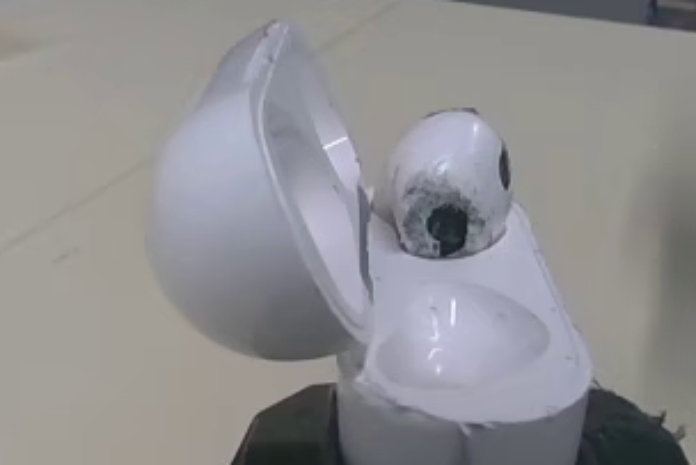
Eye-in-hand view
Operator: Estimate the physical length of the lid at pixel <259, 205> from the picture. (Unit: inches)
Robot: 1.1 in.
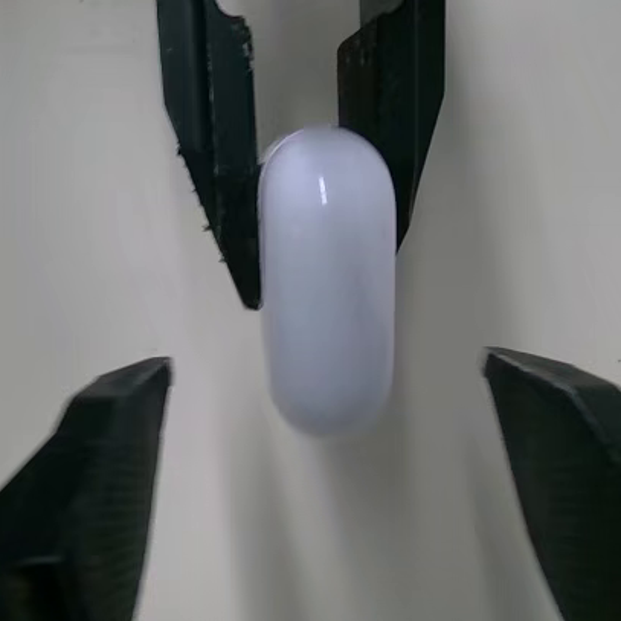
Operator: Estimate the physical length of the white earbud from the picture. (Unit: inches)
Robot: 1.9 in.
